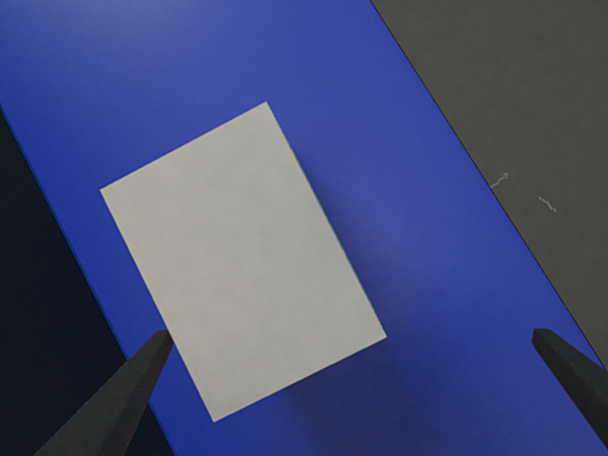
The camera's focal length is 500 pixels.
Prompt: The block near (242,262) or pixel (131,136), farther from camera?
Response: pixel (131,136)

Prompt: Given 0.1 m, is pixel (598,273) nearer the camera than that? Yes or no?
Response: no

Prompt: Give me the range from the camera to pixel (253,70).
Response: 0.171 m

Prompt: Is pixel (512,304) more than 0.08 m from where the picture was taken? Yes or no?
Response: yes

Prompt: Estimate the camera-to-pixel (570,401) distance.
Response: 0.162 m

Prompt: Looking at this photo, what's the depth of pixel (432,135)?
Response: 0.166 m

